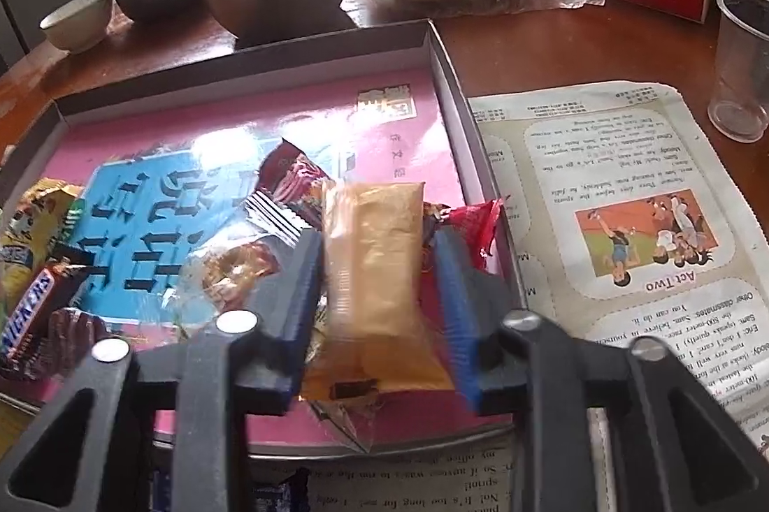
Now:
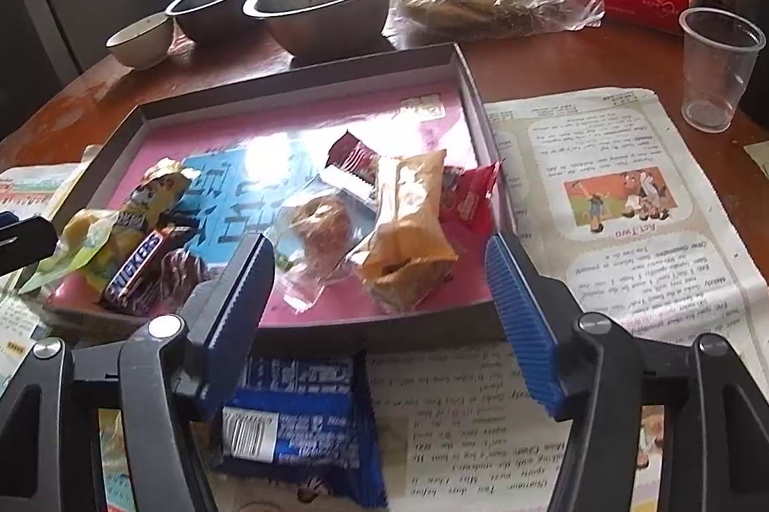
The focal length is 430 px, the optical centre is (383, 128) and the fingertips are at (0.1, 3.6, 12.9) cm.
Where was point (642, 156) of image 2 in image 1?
[671, 174]
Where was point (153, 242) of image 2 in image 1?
[44, 284]
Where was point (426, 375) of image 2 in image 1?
[394, 496]
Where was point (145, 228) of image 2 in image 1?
[32, 265]
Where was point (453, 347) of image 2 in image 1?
[429, 459]
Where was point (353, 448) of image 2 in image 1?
out of view
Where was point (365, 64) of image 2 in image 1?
[319, 46]
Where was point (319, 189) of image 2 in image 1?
[242, 232]
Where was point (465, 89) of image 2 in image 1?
[443, 80]
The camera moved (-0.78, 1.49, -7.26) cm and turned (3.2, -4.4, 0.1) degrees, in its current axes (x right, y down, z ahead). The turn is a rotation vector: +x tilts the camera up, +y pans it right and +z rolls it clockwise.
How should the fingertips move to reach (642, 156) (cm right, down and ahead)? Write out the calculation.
Match in image 1: (671, 174)
Lens distortion: too large to triangulate
Depth by eye ≈ 24.0 cm
Right of the camera ≈ 16.7 cm
Down from the camera ≈ 1.8 cm
Offset = (right, down, depth) - fingertips = (16.7, 1.8, 24.0) - (0.1, 3.6, 12.9) = (16.6, -1.8, 11.1) cm
Between the fingers? no
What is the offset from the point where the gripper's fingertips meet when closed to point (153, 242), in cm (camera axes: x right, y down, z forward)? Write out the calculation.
Match in image 1: (44, 284)
Lens distortion: too large to triangulate
Depth by eye ≈ 22.7 cm
Right of the camera ≈ -13.9 cm
Down from the camera ≈ 6.9 cm
Offset = (right, down, depth) - fingertips = (-13.9, 6.9, 22.7) - (0.1, 3.6, 12.9) = (-14.0, 3.3, 9.8) cm
Between the fingers? no
